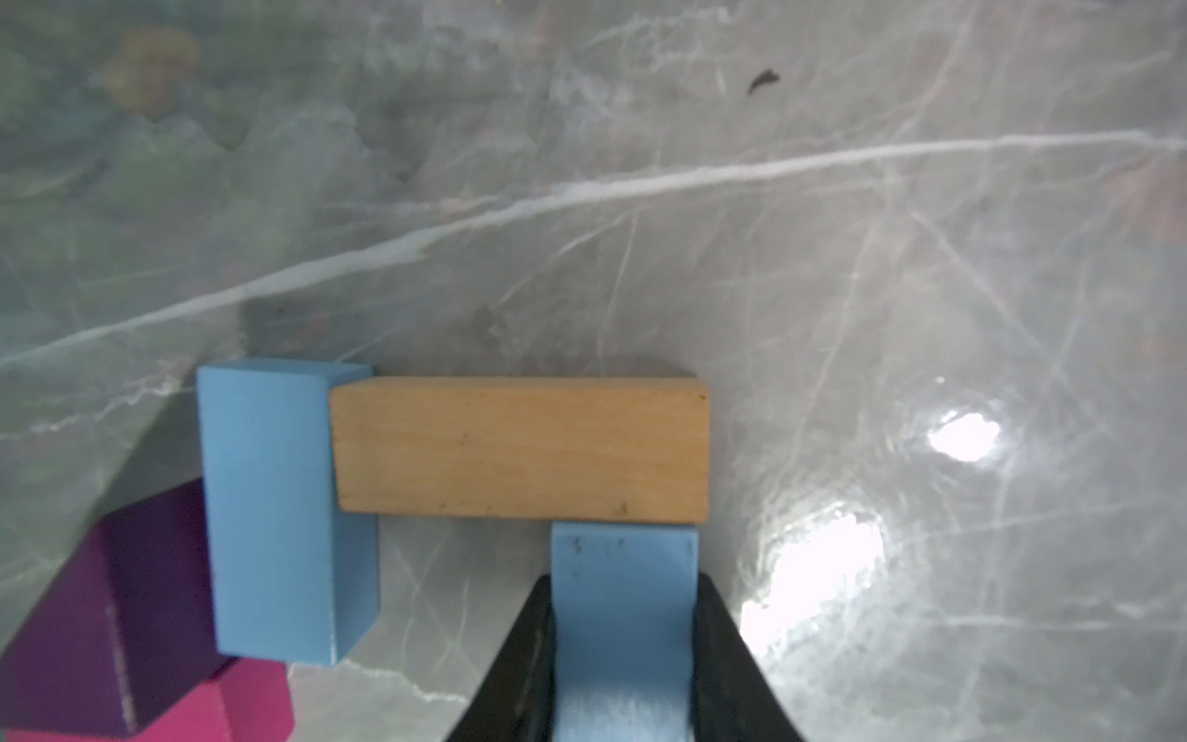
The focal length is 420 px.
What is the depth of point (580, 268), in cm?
8.6
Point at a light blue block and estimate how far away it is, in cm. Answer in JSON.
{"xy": [624, 567], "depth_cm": 7.6}
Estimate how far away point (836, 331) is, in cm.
8.4
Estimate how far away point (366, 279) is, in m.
0.09
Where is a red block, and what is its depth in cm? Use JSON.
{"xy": [241, 707], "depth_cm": 9.1}
